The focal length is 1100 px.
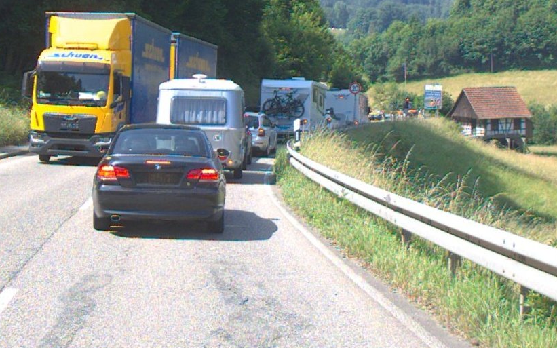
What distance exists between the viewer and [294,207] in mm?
18417

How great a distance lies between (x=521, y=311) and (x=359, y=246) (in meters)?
4.78

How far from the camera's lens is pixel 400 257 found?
10.8 meters

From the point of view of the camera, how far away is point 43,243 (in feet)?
41.5

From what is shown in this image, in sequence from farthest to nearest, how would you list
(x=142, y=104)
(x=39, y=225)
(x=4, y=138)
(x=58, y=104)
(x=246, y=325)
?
(x=4, y=138) → (x=142, y=104) → (x=58, y=104) → (x=39, y=225) → (x=246, y=325)

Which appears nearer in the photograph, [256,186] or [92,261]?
[92,261]

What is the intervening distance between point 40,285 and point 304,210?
7.99m

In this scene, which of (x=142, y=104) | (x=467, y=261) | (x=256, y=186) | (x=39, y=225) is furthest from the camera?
(x=142, y=104)

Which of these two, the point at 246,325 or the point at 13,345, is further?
the point at 246,325

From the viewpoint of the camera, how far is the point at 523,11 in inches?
226

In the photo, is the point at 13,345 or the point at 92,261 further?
the point at 92,261

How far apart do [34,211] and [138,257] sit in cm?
542

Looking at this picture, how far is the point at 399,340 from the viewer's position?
7.86 meters

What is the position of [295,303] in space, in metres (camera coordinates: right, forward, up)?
(0.14, 9.33, -1.04)

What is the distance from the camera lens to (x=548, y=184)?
70.5 m

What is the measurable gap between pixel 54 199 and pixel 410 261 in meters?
9.52

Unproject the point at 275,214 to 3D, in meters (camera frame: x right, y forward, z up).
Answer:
(-0.06, 17.22, -0.60)

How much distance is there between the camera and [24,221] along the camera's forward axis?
14.9m

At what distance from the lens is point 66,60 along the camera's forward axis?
29200 millimetres

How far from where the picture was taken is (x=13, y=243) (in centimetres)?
1250

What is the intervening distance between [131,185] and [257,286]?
3.87 meters

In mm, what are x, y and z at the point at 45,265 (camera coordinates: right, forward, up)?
(-2295, 10707, -864)

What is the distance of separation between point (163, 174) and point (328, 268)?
3.01m
